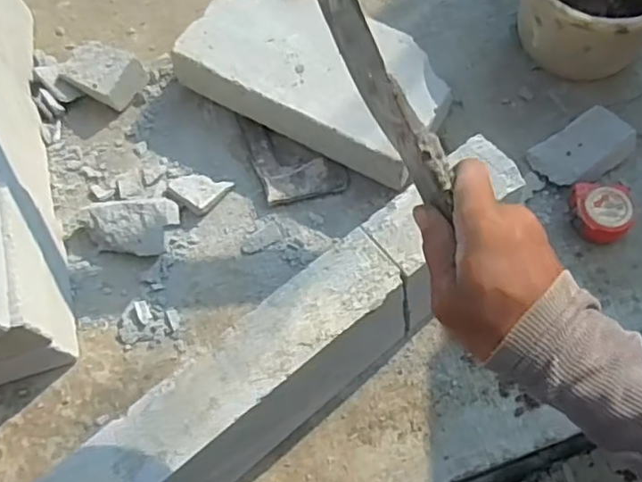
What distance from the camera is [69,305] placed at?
0.832 m

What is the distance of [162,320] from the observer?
81.3cm

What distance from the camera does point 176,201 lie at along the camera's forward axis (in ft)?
2.833

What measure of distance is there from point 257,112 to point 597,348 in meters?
0.631

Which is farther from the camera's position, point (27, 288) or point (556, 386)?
point (27, 288)

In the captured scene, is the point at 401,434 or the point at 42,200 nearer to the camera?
the point at 401,434

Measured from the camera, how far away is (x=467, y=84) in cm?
91.4

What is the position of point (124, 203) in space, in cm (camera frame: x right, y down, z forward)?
(-25.7, -5.2, 83.5)

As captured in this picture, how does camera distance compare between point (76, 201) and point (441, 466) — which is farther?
point (76, 201)

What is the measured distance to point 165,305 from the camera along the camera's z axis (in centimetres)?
82.2

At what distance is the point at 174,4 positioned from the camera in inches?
41.05

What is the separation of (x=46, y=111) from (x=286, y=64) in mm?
380

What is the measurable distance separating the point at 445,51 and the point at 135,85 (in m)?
0.474

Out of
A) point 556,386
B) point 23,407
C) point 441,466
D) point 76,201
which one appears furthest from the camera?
point 76,201

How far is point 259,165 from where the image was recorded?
87.6cm

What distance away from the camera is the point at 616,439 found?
342 mm

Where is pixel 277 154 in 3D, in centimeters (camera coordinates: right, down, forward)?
(-6.1, -12.7, 90.6)

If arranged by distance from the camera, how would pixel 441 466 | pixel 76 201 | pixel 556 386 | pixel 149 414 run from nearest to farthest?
pixel 556 386
pixel 149 414
pixel 441 466
pixel 76 201

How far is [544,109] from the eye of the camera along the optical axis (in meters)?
0.887

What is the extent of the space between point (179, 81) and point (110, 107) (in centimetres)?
11.6

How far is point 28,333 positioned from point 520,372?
21.91 inches

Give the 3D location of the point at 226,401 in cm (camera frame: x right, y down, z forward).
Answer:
(-8.4, 14.3, 57.4)

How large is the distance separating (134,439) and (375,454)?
28.8cm
